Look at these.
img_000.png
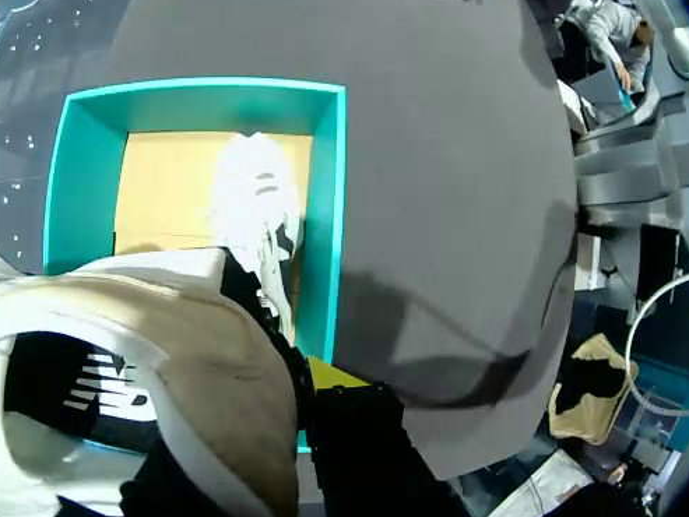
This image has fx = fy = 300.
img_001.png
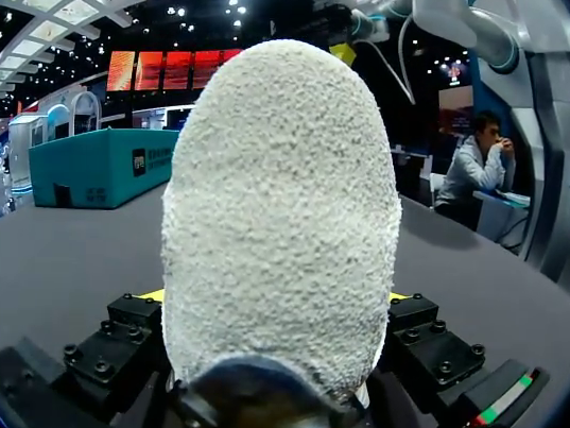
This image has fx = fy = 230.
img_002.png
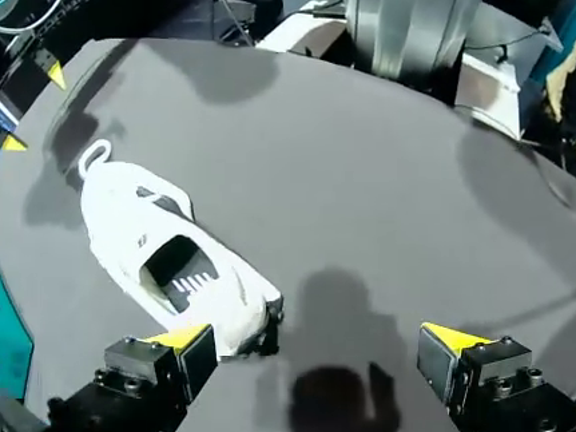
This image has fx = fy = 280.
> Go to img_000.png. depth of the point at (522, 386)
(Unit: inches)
20.4
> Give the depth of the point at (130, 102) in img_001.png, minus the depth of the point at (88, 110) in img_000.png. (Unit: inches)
149.1
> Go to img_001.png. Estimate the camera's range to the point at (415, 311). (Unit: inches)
2.5
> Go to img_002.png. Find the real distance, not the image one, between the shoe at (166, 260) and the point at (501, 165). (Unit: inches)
16.3
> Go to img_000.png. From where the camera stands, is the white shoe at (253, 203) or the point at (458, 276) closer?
white shoe at (253, 203)
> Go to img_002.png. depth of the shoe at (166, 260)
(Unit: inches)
9.7
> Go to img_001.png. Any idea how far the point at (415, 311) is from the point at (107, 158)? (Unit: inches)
16.7
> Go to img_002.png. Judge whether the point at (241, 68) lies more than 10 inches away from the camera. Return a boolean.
true
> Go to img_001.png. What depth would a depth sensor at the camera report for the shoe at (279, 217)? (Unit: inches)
1.9
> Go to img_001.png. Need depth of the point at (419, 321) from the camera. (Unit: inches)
2.5
